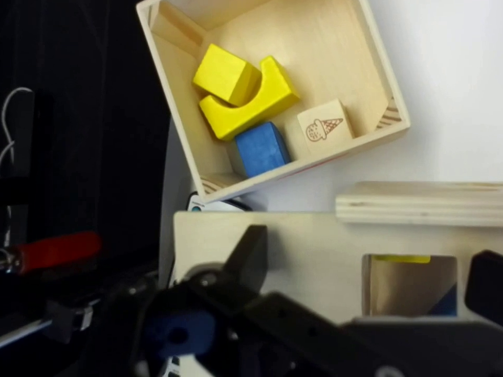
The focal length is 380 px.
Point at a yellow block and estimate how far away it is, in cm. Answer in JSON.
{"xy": [226, 76], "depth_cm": 25.7}
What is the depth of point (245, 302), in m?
0.099
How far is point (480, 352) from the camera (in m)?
0.086
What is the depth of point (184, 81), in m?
0.259
